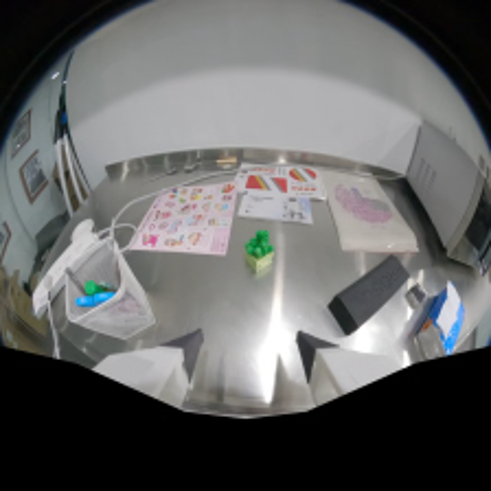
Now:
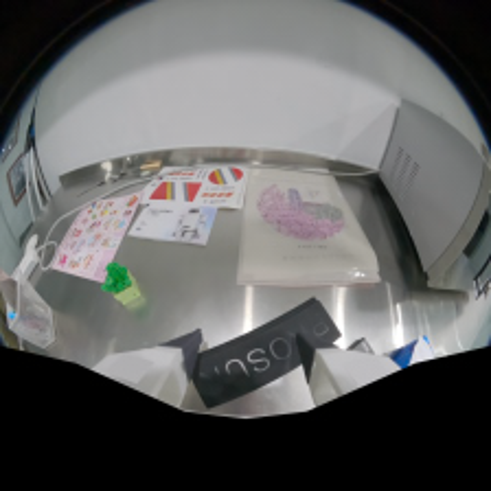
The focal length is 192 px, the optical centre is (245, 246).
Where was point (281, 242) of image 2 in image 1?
[360, 223]
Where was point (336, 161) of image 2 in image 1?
[376, 167]
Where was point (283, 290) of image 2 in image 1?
[370, 254]
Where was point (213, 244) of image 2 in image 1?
[317, 223]
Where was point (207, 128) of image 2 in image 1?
[282, 133]
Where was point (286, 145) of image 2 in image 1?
[342, 153]
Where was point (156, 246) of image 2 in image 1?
[272, 224]
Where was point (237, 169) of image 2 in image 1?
[310, 170]
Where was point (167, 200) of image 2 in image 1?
[264, 190]
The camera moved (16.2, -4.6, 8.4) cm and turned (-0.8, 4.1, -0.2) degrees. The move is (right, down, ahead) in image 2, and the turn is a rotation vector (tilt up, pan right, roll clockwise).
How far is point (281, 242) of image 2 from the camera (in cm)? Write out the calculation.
Same point in image 1: (360, 223)
Lens distortion: too large to triangulate
Estimated depth ≈ 28.3 cm
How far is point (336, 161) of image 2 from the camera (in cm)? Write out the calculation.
Same point in image 1: (376, 167)
Lens distortion: too large to triangulate
Estimated depth ≈ 40.9 cm
